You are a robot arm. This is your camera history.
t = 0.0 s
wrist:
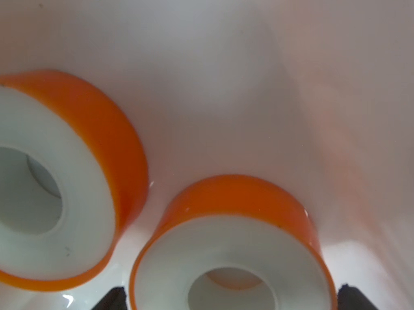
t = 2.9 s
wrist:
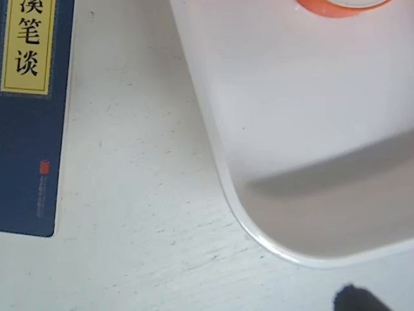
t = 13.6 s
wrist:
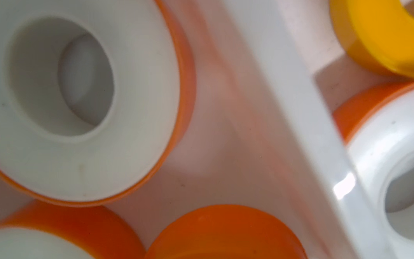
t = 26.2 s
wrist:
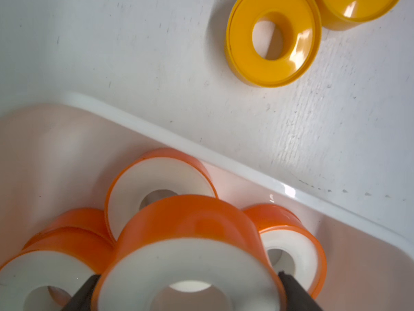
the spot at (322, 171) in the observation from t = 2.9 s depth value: 0.285 m
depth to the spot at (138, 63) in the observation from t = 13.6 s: 0.076 m
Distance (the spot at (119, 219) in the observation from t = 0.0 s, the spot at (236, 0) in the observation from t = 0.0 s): 0.074 m
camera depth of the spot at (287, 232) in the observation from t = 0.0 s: 0.080 m
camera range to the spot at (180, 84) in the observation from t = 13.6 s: 0.075 m
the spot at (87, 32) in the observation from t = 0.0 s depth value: 0.095 m
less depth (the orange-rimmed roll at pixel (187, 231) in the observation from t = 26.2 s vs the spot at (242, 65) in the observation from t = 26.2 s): The orange-rimmed roll at pixel (187, 231) in the observation from t = 26.2 s
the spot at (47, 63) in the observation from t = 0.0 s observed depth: 0.101 m
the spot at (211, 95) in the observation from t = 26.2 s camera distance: 0.157 m
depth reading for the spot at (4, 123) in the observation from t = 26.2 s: 0.094 m
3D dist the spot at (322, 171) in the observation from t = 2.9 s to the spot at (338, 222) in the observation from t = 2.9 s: 0.041 m
